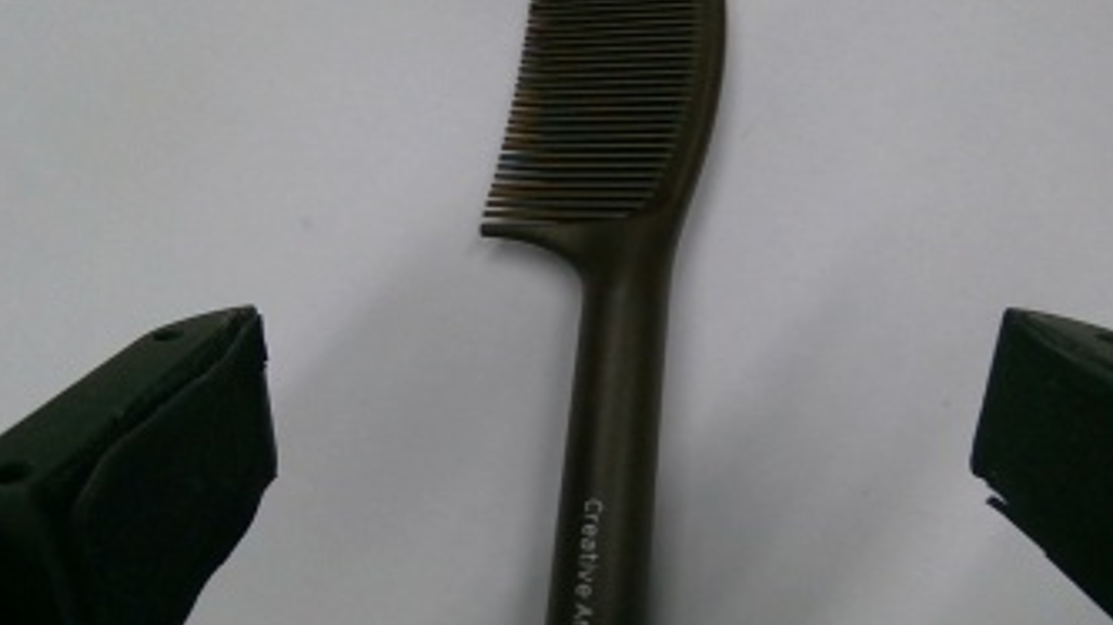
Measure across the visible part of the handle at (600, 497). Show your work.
Real size ≈ 1.7 cm
Opposite edges: (563, 494), (653, 502)
Size in the image = √((653 − 563)² + (502 − 494)²) = 90 px
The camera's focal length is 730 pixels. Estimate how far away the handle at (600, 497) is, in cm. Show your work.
Depth = focal length × real size / size in the image = 730 × 1.7 / 90 = 13.8 cm
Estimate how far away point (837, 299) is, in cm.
16.0
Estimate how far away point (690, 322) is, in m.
0.162
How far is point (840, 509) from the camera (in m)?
0.147
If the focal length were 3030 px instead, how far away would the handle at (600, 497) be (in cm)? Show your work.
Depth = focal length × real size / size in the image = 3030 × 1.7 / 90 = 57.2 cm
